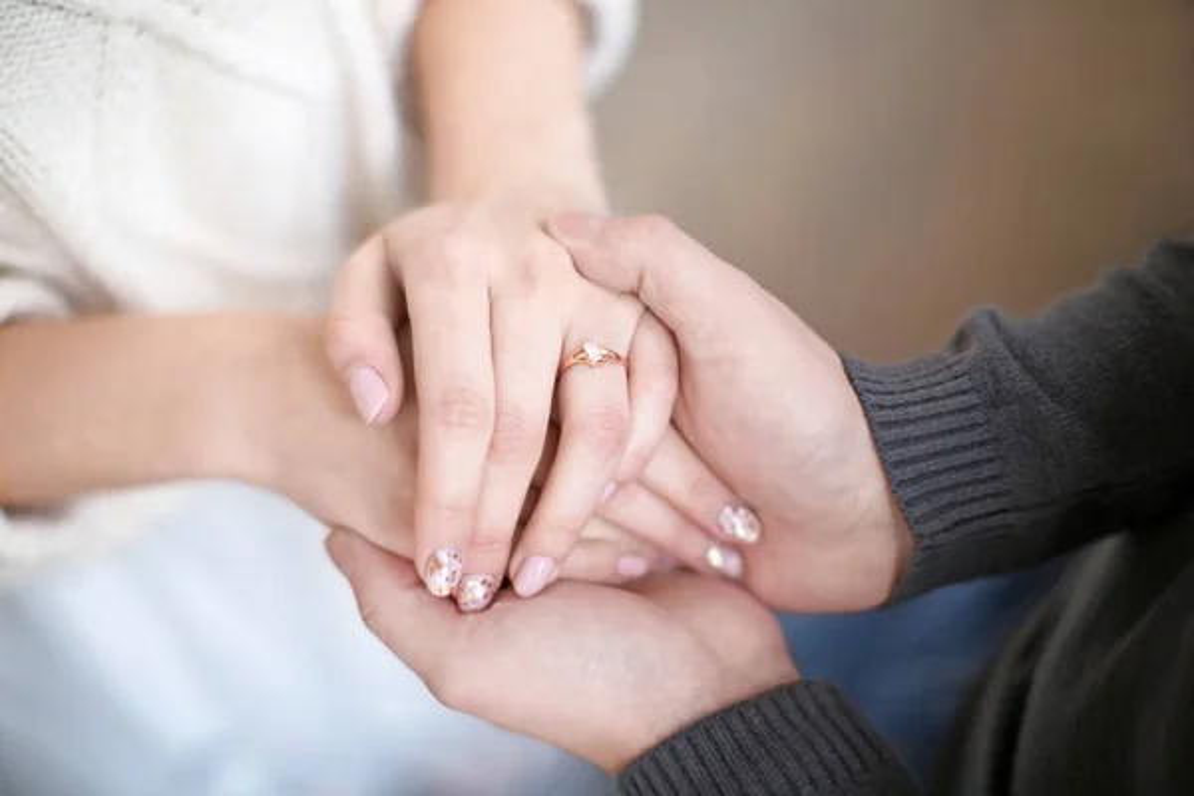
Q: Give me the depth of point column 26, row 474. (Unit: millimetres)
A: 456 mm
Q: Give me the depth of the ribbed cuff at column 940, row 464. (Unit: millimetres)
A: 467 mm
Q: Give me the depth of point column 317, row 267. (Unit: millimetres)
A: 528 mm
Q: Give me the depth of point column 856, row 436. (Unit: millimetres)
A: 467 mm
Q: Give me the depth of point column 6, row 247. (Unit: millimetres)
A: 457 mm
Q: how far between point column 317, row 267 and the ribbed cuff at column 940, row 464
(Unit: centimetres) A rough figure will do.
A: 20 cm
